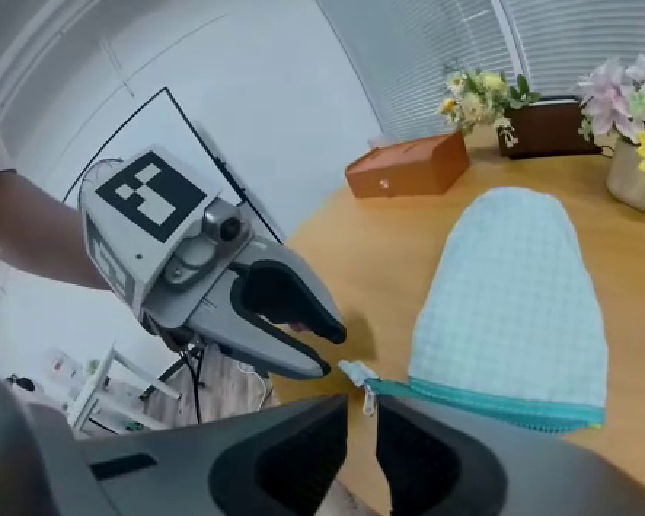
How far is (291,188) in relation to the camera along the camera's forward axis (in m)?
1.767

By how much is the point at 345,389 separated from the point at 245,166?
5.857ft

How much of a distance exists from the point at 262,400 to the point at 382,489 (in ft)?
4.644

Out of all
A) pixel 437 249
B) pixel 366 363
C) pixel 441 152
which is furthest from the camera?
pixel 441 152

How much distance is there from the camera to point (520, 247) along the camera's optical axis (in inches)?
5.01

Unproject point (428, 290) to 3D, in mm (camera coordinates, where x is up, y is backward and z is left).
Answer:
(-33, -214, -112)

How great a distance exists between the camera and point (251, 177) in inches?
66.29

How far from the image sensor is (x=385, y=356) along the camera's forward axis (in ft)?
0.603

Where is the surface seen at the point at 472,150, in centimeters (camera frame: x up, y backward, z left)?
(29.0, -46.5, -36.7)

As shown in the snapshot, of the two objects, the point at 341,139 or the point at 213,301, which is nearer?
the point at 213,301

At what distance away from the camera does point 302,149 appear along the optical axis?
1.655 metres

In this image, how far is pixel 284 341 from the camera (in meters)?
0.144

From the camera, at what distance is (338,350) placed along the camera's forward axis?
221mm

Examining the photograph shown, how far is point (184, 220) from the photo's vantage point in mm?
129

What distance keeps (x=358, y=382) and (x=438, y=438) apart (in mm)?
129

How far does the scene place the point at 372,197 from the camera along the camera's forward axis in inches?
20.39

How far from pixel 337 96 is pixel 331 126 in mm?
226

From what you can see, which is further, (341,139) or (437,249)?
(341,139)

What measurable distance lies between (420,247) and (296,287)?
18.5cm

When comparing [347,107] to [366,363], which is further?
[347,107]

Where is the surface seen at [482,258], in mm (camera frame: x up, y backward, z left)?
(3, -145, -124)

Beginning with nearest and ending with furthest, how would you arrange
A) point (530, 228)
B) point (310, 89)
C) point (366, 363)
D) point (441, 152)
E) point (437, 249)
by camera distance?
1. point (530, 228)
2. point (366, 363)
3. point (437, 249)
4. point (441, 152)
5. point (310, 89)

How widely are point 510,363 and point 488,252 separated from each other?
8.6cm
